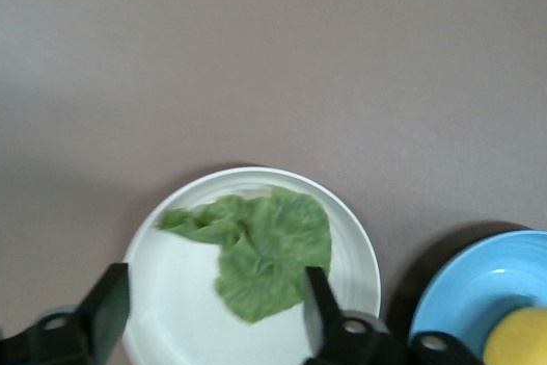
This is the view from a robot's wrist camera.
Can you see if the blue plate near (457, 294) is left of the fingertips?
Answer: no
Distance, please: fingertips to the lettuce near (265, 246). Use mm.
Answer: 142 millimetres
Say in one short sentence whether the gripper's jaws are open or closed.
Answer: The gripper's jaws are open.
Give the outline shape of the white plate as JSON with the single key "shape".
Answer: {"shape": "round"}
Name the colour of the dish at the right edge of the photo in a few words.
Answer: Light blue
